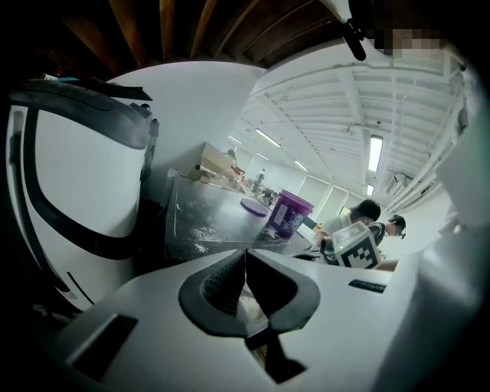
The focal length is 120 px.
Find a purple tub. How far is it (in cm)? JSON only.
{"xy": [289, 215], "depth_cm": 43.7}
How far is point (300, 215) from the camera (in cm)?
42.9
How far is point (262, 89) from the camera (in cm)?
152.9
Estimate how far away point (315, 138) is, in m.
2.734
